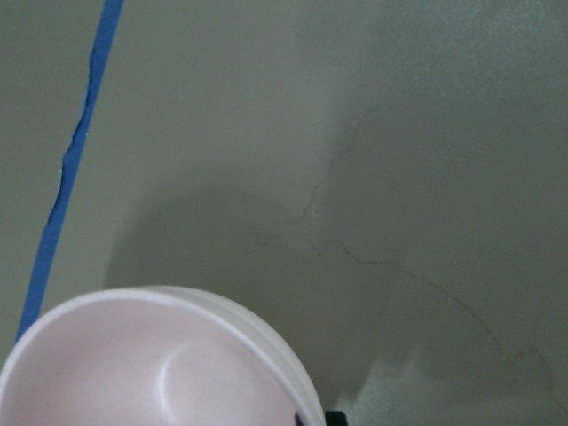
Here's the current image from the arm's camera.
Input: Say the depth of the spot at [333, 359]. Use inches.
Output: 6.9 in
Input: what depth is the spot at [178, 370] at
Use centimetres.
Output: 18.1 cm
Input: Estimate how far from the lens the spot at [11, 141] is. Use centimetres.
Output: 20.8 cm
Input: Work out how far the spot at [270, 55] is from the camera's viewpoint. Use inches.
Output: 6.9 in
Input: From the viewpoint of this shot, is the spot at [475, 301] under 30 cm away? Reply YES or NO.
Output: YES
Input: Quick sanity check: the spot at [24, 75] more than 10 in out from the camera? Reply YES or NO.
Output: NO
